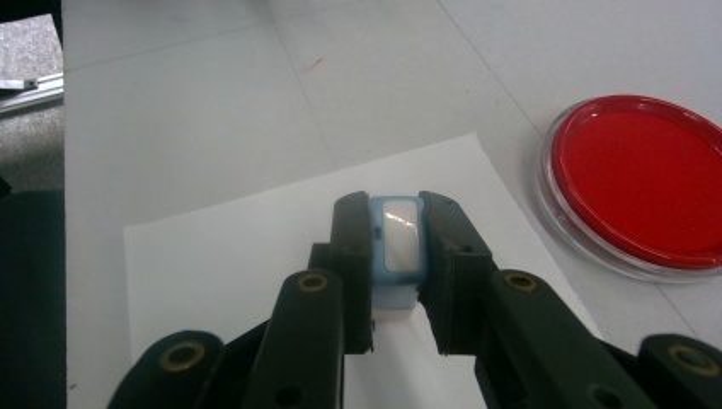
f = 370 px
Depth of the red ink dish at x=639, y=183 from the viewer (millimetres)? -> 139 millimetres
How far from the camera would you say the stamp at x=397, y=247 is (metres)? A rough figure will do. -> 0.09 metres
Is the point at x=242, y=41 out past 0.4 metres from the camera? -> no
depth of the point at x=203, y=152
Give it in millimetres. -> 159 millimetres
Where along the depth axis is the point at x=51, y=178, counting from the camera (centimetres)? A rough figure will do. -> 101 centimetres
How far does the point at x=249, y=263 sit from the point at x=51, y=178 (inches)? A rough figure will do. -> 47 inches
